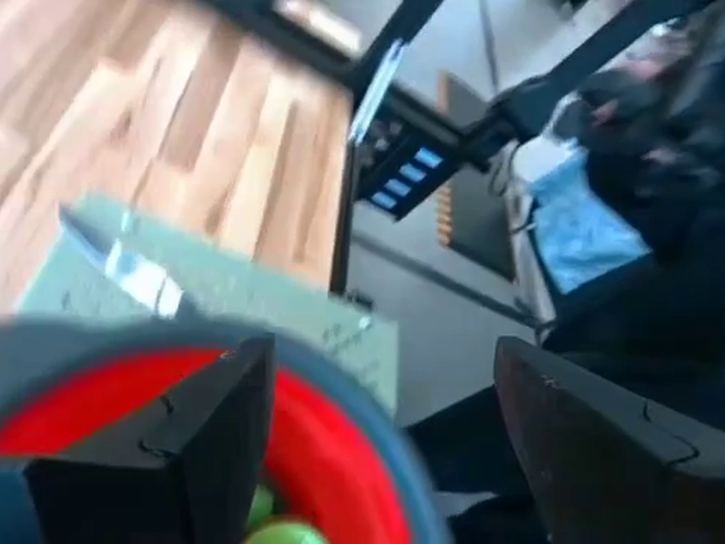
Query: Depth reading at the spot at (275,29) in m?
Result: approx. 0.708 meters
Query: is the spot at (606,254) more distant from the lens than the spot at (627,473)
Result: yep
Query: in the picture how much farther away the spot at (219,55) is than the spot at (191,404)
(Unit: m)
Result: approx. 0.571 meters
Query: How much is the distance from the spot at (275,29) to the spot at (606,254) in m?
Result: approx. 1.972 meters
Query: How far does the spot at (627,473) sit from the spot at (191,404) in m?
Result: approx. 0.060 meters
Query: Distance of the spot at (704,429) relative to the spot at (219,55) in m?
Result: approx. 0.694 meters
